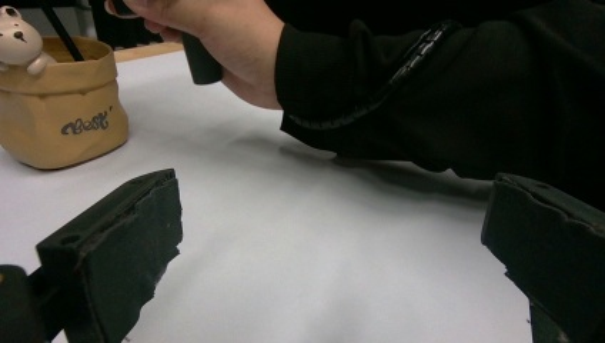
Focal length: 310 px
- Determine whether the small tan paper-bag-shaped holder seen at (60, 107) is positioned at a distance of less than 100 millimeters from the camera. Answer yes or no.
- No
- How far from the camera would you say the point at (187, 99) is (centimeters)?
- 35.8 centimeters
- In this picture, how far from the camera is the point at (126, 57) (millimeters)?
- 482 millimeters
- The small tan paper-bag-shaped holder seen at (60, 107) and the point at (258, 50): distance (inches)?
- 5.5 inches
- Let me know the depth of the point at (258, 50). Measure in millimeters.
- 217 millimeters
